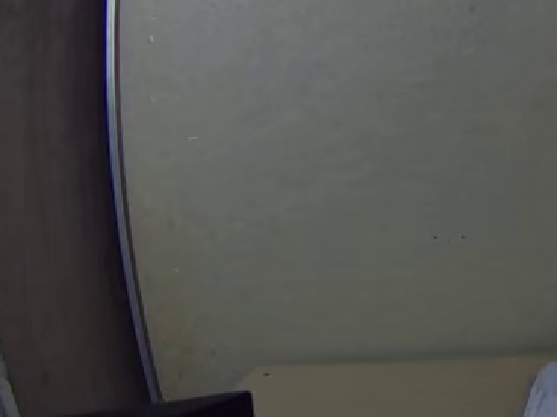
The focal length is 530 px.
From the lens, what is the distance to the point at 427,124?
1.776 feet

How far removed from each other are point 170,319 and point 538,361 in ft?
1.488

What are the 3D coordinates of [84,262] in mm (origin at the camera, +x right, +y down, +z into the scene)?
(-252, 61, 636)

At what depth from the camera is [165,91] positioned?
629 mm

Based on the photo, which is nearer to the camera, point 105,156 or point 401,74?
point 401,74

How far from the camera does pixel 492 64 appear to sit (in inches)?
20.20

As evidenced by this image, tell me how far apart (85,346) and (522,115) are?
586 mm

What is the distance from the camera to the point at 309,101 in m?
0.579

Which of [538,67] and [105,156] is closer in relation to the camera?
[538,67]

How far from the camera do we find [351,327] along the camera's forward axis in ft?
1.942

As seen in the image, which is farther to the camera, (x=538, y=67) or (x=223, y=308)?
(x=223, y=308)

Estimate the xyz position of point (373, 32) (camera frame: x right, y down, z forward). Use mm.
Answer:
(96, -196, 549)

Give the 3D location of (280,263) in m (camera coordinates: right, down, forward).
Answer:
(0.002, 0.064, 0.612)

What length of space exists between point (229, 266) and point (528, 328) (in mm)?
359

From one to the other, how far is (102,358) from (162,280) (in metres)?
0.134

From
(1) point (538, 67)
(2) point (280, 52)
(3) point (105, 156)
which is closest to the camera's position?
(1) point (538, 67)

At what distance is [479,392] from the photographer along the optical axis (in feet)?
1.342

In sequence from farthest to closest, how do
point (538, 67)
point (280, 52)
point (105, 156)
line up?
point (105, 156) > point (280, 52) > point (538, 67)

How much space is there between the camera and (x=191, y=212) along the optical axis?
640 millimetres

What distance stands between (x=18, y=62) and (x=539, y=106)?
0.583 m

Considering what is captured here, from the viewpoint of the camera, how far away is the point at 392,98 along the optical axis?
21.66 inches

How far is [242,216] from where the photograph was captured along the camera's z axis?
62.0 centimetres

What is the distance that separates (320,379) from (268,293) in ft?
0.476
